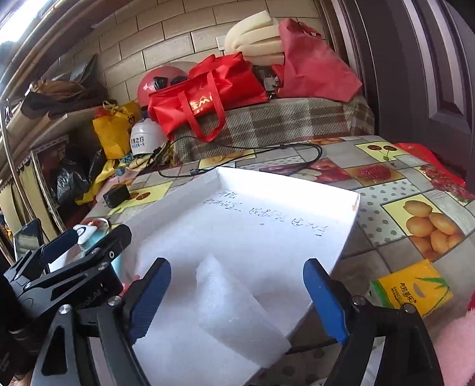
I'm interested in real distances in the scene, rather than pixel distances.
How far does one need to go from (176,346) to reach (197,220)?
0.17 meters

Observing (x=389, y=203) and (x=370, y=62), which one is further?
(x=370, y=62)

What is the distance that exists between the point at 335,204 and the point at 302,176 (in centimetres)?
13.3

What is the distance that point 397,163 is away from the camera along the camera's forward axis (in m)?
0.29

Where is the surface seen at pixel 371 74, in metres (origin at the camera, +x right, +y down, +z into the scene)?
(0.463, -0.424, 0.473)

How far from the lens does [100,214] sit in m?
0.38

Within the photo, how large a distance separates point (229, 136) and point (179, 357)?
58.6cm

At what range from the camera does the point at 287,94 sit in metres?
0.59

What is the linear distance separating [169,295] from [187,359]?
2.79 inches

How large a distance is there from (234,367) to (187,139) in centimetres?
62.5

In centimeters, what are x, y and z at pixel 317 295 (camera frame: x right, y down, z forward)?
(4.2, 5.3, 8.7)

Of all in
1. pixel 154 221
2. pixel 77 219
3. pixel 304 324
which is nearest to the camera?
pixel 304 324

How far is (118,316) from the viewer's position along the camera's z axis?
0.06 m

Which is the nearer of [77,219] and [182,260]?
[182,260]

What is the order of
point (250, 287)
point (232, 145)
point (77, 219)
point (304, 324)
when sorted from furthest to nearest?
point (77, 219), point (232, 145), point (250, 287), point (304, 324)

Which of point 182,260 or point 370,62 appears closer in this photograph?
point 182,260

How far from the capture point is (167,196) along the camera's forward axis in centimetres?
28.2

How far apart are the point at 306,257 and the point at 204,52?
3.064 feet

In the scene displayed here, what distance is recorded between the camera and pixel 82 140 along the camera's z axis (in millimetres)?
743

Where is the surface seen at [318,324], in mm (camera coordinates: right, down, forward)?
(62, 97, 114)

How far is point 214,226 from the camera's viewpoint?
0.25 meters

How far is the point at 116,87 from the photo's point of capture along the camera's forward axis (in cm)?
77.5

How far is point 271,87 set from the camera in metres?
0.67
